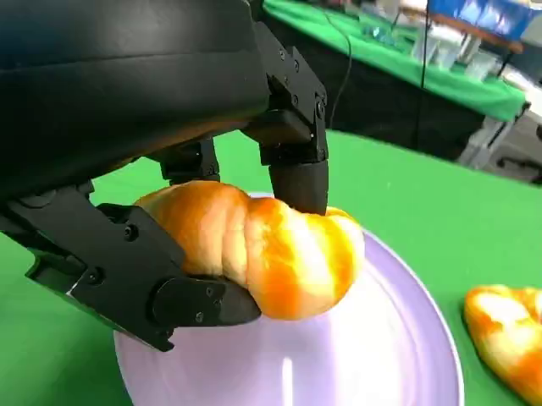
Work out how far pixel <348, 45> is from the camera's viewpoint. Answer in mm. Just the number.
744
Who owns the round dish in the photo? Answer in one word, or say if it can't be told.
Unknown
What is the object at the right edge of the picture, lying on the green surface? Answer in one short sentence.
It is a golden-brown piece of bread, or something made to look like one.
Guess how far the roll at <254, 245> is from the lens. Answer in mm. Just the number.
110
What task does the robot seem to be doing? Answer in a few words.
Moving bread with a plate below
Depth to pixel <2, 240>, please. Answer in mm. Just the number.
199
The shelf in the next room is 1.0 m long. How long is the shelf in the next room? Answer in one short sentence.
The shelf in the next room is 1.0 m long.
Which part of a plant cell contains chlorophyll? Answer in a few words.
The chloroplasts
